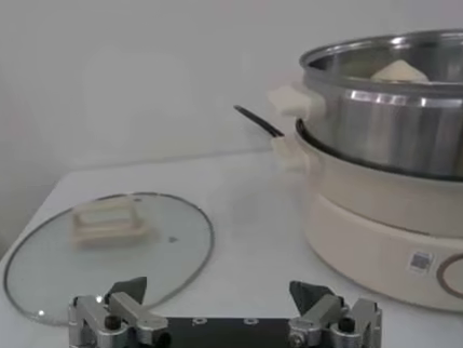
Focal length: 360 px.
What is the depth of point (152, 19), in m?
0.594
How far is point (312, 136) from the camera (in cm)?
36.5
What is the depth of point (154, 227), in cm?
51.0
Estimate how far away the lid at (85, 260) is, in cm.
46.8
